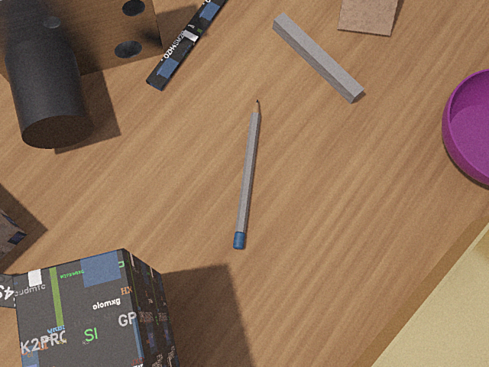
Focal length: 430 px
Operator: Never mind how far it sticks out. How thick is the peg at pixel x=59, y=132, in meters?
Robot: roughly 0.04 metres
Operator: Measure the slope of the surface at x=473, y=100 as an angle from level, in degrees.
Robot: roughly 45 degrees
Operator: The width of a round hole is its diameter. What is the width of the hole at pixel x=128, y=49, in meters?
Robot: roughly 0.02 metres
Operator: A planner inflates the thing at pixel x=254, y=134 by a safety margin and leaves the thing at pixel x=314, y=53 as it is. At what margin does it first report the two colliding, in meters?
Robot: roughly 0.05 metres
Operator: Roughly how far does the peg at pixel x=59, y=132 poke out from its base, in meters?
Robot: roughly 0.06 metres
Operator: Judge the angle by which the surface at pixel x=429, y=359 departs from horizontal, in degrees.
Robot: roughly 0 degrees
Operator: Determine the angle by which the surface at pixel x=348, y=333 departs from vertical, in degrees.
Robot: roughly 90 degrees
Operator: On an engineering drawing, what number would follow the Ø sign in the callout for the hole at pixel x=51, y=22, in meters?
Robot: roughly 0.01 metres
